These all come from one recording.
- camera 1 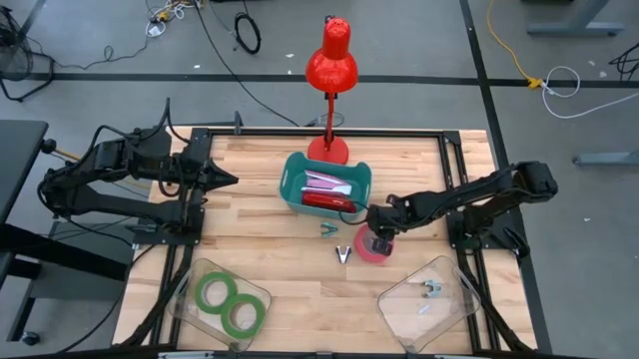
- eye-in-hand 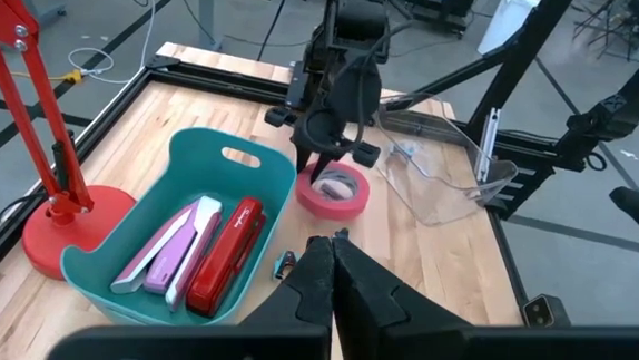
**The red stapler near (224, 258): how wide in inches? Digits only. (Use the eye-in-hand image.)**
1.8

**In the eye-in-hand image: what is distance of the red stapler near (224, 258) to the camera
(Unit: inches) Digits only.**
17.7

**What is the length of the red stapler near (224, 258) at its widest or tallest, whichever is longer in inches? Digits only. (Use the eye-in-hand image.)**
6.5

